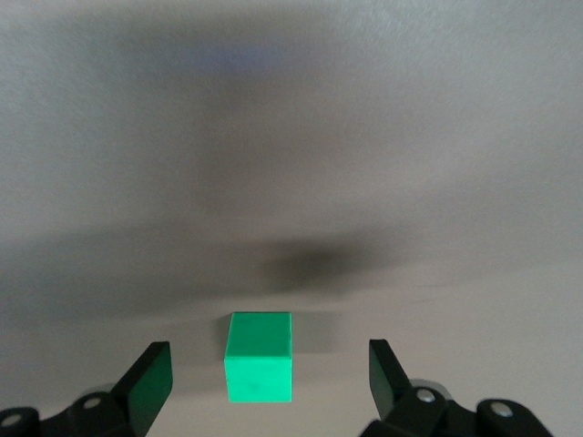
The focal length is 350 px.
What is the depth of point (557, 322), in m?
0.217
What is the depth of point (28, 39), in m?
0.139
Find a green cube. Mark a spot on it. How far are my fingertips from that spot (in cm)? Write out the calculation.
Where the fingertips would meet: at (270, 348), depth ≈ 16.4 cm
Green cube: at (260, 357), depth ≈ 18.3 cm
Ahead = object depth − fingertip depth = 18.3 − 16.4 = 1.9 cm
Right of the fingertips ≈ -0.7 cm
Down from the fingertips ≈ 1.2 cm
Total distance = √(ahead² + right² + down²) = √(1.9² + (-0.7)² + 1.2²) = 2.4 cm
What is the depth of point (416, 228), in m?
0.184
